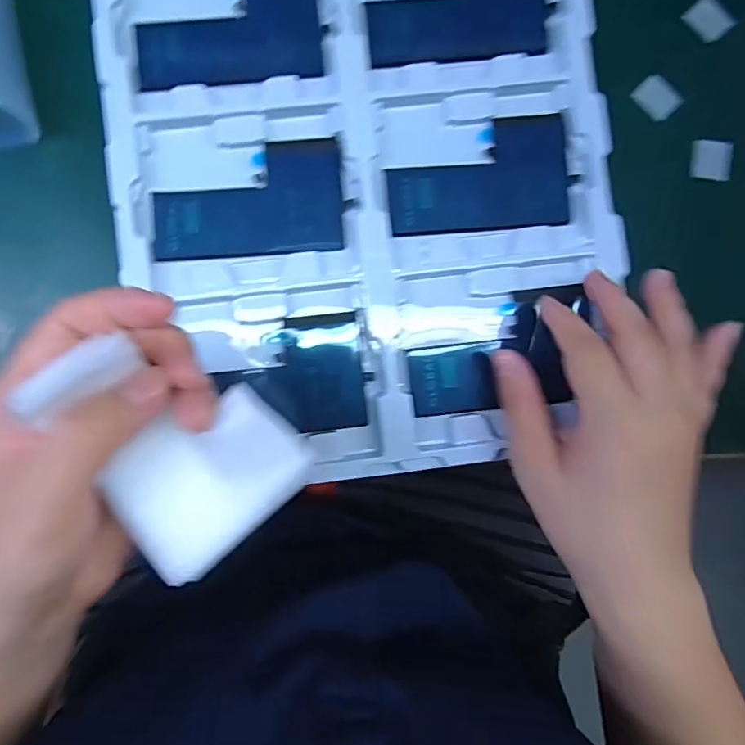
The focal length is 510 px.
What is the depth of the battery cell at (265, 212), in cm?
29.1
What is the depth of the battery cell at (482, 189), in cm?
29.6
